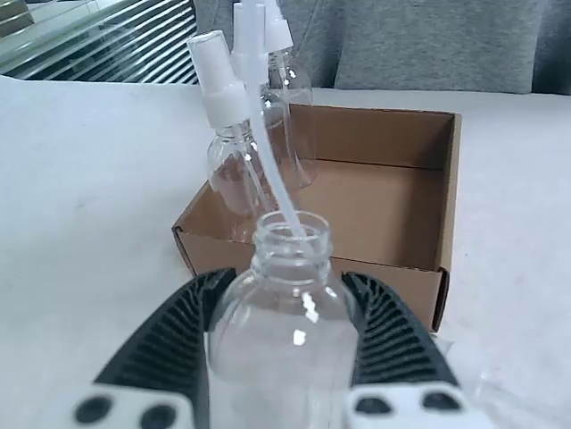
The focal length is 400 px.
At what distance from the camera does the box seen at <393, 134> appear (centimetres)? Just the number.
31.9
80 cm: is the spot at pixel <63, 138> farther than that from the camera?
No.
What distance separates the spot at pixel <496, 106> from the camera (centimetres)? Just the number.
39.1
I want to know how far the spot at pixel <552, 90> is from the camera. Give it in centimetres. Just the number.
40.0
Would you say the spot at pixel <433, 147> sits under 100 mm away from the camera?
No.
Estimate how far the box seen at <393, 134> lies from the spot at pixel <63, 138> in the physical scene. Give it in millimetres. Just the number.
351
